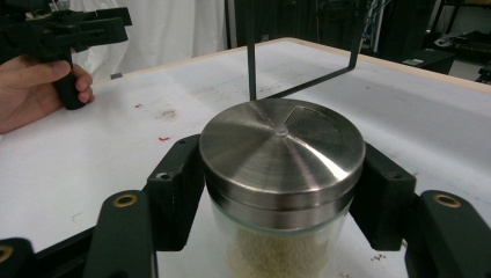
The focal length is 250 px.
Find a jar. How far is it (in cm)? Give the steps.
Location: (281, 147)
Endpoints: (207, 188), (352, 188)
Apparent size = 352 - 207 = 145 px
Real size ≈ 4.2 cm
Distance = focal length * real size / apparent size = 250 * 4.2 / 145 = 7.2 cm
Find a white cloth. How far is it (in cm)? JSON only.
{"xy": [176, 31], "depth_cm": 154.1}
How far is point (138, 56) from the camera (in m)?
1.53
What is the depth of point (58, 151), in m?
0.25
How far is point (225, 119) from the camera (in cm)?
9.3
